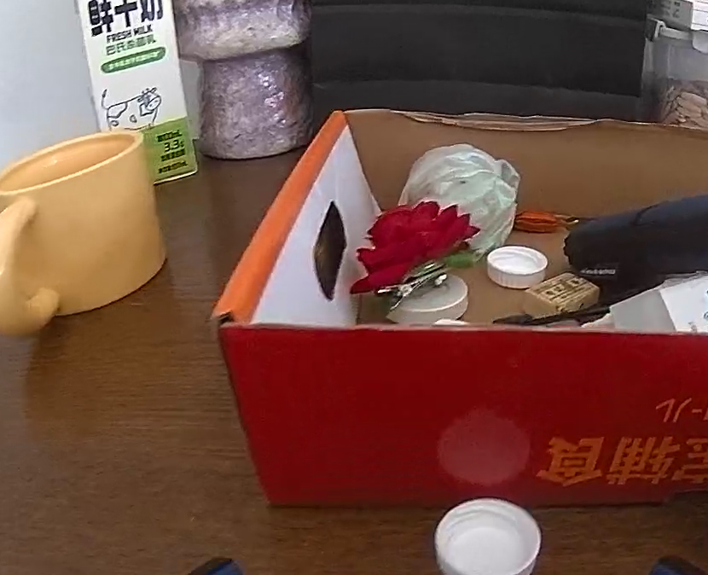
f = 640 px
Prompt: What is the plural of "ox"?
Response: Oxen

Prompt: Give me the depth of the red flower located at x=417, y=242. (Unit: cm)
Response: 26.2

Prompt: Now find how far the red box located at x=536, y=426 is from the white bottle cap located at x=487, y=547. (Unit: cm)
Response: 3.7

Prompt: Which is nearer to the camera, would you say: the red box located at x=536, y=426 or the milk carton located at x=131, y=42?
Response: red box

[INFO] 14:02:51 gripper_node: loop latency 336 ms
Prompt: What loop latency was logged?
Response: 336 ms

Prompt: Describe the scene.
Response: An open red cardboard box sits on a dark wooden table, holding a red flower, a crumpled pale plastic bag, white caps, a small tan block and a dark fabric-like item. A yellow mug stands to its left, with a milk carton and a wrapped purplish object behind. Another white cap lies in front of the box.

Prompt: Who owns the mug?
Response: The photo can't tell me who owns it.

